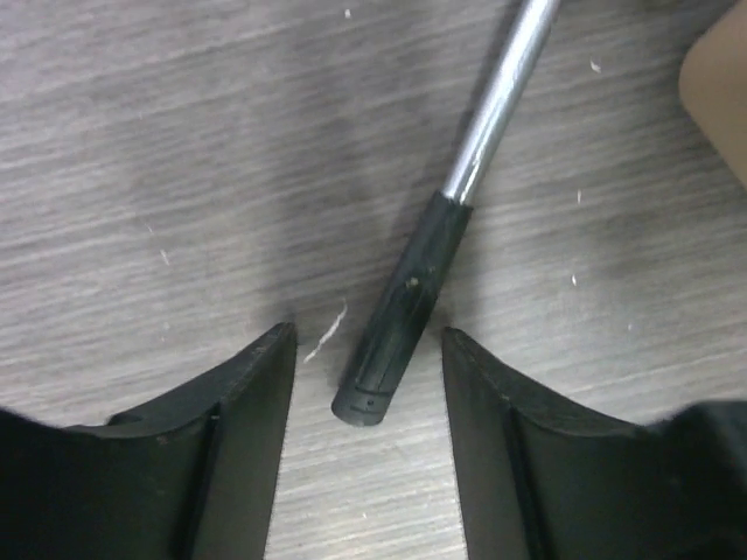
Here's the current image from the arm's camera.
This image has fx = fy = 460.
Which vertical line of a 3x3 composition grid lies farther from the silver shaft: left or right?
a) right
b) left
b

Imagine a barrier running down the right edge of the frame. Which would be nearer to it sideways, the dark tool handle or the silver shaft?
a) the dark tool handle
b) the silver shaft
b

